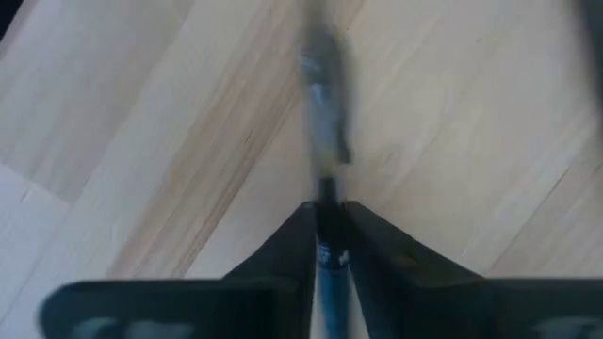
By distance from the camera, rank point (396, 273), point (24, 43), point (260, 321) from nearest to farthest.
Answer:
point (260, 321) → point (396, 273) → point (24, 43)

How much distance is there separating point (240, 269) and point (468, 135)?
0.280 ft

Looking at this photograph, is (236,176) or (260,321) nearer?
(260,321)

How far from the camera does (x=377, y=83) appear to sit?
0.10m

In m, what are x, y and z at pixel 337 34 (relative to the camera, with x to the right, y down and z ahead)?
(0.012, -0.043, 0.096)

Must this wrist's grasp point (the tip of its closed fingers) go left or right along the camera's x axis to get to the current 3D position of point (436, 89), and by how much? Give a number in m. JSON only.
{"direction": "right", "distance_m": 0.034}

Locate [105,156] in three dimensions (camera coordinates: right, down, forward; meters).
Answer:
(-0.064, -0.004, 0.100)

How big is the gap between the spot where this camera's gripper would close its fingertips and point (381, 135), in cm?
3.5

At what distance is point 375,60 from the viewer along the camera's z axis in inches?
3.86

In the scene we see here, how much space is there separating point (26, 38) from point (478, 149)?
14.9 cm

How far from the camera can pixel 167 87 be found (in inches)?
3.84

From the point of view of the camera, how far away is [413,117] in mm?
101

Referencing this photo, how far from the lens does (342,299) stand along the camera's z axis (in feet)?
0.33

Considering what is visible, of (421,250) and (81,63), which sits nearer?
(421,250)

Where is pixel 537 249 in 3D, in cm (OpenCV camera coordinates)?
(8.4, 2.8, 10.8)

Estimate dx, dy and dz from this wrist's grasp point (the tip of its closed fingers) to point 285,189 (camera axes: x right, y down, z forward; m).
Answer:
(-0.015, -0.012, -0.006)

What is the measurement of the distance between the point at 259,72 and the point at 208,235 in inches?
2.25

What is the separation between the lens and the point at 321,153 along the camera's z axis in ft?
0.33

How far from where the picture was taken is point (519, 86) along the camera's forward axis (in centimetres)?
10.0

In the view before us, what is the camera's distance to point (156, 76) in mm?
97

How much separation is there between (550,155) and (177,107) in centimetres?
12.6

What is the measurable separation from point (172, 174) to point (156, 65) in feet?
0.12

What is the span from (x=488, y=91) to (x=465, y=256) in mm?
57

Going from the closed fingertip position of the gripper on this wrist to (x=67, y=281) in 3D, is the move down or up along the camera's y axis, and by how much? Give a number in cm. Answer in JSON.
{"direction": "down", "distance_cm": 2.0}

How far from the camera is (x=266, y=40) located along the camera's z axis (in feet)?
0.32

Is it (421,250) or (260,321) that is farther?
(421,250)

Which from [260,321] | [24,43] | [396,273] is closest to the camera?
[260,321]
